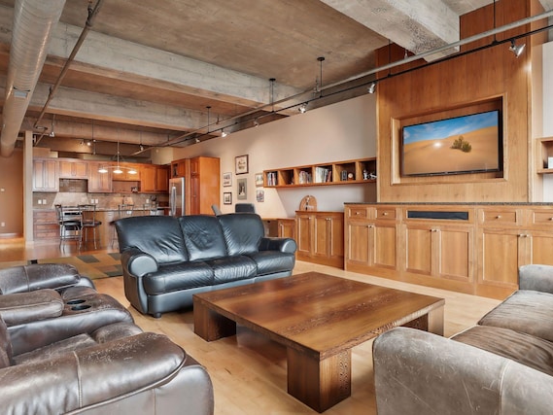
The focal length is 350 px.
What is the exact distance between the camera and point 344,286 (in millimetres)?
2960

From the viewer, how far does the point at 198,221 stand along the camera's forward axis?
171 inches

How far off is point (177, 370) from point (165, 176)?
42.0 feet

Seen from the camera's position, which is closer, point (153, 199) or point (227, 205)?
point (227, 205)

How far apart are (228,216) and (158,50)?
2.90 metres

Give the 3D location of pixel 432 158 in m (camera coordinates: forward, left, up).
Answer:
(4.84, -2.17, 0.67)

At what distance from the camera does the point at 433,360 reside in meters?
1.08

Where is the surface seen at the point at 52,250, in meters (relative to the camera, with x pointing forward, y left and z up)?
(8.06, 5.14, -0.98)

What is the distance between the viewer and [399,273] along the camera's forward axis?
15.9 feet

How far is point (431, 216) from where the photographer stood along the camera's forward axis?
454 centimetres

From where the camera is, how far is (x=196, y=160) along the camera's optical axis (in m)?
9.85

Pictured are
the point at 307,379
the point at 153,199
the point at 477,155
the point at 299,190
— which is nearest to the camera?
the point at 307,379

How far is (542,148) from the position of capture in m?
4.02

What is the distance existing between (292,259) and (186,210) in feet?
22.5

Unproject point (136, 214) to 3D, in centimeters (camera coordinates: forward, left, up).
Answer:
(1042, 417, -20)

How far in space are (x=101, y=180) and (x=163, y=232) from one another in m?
9.05

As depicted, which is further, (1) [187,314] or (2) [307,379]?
(1) [187,314]

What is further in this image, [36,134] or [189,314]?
[36,134]

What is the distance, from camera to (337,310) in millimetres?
2328

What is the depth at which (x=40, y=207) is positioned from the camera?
10718 millimetres

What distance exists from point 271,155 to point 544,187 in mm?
5089

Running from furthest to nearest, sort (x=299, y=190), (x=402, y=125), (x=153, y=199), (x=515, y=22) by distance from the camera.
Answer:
(x=153, y=199) > (x=299, y=190) > (x=402, y=125) > (x=515, y=22)

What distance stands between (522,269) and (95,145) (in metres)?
13.1
